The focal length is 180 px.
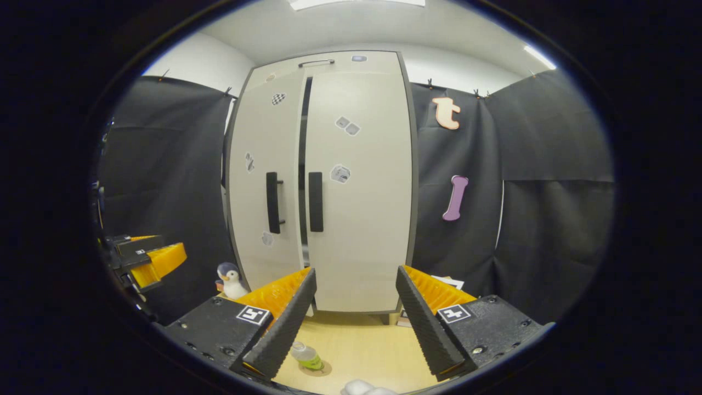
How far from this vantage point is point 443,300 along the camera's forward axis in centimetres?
8.2

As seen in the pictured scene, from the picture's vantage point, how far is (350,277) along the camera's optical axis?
1.344 feet

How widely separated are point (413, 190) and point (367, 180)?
0.368ft

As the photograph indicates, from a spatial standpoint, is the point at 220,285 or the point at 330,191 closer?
the point at 330,191

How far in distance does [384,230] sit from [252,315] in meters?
0.36

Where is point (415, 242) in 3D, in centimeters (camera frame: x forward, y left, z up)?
(94.9, -37.3, -26.9)

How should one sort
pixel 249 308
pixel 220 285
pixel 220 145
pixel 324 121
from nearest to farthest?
pixel 249 308 → pixel 324 121 → pixel 220 285 → pixel 220 145

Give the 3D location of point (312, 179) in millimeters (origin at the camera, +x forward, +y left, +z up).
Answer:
(369, 85, 56)

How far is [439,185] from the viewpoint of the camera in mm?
902

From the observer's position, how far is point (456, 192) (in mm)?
889

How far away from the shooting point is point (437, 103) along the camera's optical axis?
856 mm

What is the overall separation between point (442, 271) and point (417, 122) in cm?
107.2

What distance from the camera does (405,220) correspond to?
1.296 feet

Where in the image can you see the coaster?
(327, 368)

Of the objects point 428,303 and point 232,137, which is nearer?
point 428,303

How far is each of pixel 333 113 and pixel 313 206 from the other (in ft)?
0.82

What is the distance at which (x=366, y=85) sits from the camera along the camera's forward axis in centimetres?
35.8

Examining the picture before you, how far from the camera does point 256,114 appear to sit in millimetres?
357
